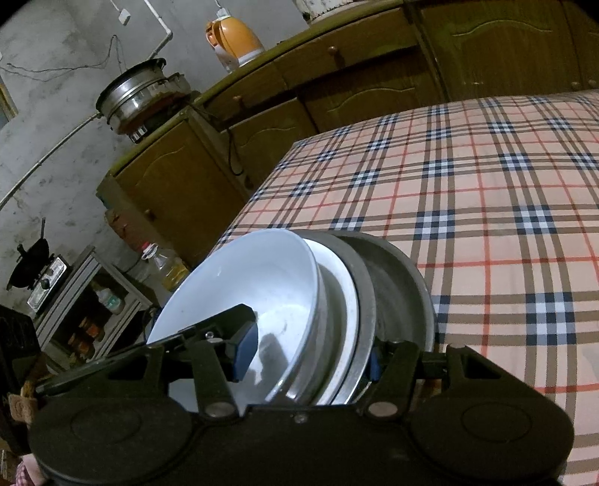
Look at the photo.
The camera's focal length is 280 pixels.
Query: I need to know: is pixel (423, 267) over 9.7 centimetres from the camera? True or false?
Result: true
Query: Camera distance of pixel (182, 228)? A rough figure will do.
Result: Around 107 centimetres.
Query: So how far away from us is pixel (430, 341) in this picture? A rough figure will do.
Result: It's about 15 centimetres away.
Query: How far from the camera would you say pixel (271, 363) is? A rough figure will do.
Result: It's 14 centimetres away.
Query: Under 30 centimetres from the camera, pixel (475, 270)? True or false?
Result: true
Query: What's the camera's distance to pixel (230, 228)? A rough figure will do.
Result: The camera is 41 centimetres from pixel (230, 228).
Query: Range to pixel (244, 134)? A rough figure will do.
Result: 86 centimetres.
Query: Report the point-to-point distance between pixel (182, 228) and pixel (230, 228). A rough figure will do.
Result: I'd say 76 centimetres.
